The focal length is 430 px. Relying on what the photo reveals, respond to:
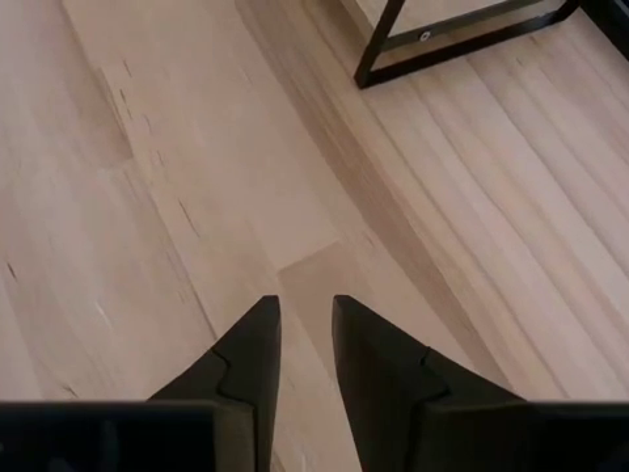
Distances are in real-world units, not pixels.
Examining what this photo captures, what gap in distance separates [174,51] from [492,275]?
26.0 cm

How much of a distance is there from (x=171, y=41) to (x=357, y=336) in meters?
0.279

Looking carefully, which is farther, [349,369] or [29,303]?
[29,303]

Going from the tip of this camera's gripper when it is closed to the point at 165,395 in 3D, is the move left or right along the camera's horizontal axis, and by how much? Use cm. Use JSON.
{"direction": "left", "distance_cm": 2.1}

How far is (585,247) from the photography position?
303 mm

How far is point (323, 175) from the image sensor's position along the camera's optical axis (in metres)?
0.280

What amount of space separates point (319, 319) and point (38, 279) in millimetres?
159

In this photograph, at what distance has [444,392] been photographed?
0.063m

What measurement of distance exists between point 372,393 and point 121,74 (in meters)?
0.276

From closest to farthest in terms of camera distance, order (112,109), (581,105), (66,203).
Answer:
(66,203), (112,109), (581,105)

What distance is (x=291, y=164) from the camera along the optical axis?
278 mm

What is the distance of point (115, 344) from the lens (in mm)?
218

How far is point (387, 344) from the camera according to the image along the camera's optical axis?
80mm

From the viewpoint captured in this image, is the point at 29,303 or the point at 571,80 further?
the point at 571,80

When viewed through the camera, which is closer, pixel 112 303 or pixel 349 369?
pixel 349 369

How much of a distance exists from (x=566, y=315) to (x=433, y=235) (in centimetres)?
9.7

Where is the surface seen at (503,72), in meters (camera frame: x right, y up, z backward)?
(0.145, 0.126, -0.343)

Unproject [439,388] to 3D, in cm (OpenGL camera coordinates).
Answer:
(1.8, -2.2, -6.4)

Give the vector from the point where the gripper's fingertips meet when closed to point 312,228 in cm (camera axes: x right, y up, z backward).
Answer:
(-0.2, 2.4, -15.6)

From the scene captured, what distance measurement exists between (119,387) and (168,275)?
0.064 metres

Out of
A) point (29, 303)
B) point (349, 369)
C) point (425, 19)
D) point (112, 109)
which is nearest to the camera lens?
point (349, 369)

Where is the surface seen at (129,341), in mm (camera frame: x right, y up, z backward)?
(-100, -57, -220)

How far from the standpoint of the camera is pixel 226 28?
304 millimetres

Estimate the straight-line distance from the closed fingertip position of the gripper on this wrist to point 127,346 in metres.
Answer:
0.154

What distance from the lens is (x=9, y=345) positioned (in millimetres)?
206

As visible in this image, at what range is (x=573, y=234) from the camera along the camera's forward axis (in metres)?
0.305

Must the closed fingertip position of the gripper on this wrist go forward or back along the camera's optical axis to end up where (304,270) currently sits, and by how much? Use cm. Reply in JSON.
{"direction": "forward", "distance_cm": 14.6}
